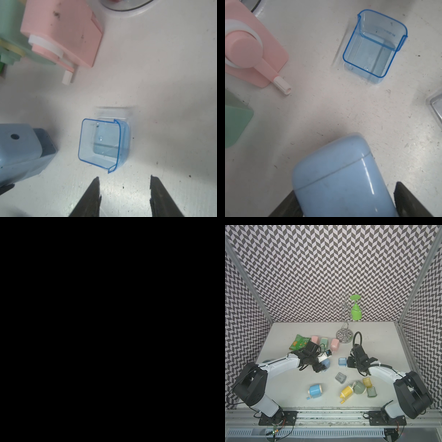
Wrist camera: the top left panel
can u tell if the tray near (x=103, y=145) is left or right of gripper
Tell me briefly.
Left.
